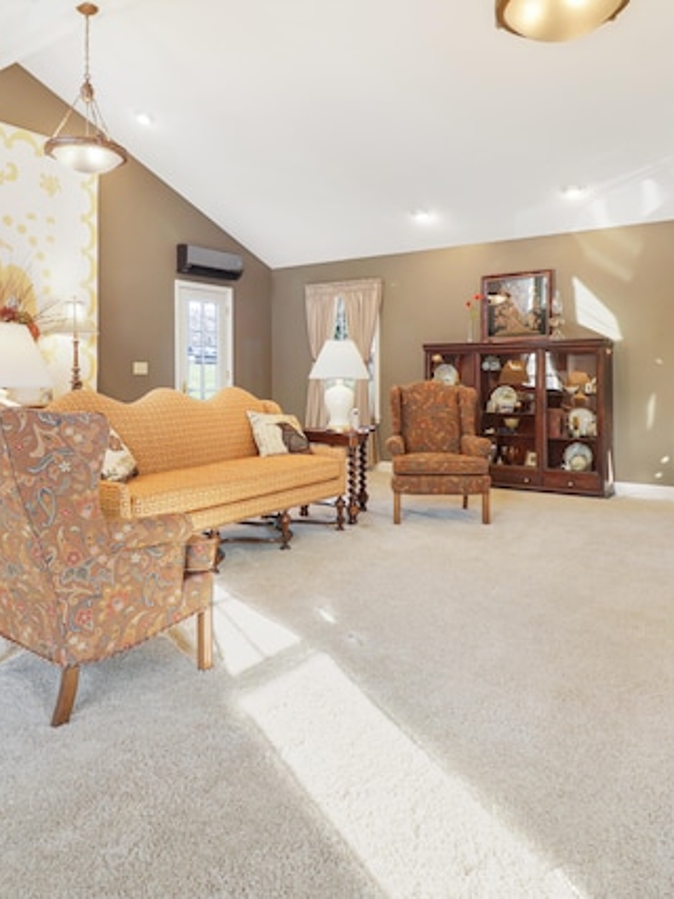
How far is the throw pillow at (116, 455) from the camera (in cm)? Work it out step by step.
Endpoints: (113, 428), (113, 482)
Physical size ≈ 29.4 cm
Size in the image = 482 - 428 = 54 px
Focal length ≈ 660 px
Distance = focal length * physical size / size in the image = 660 * 29.4 / 54 = 359.3 cm
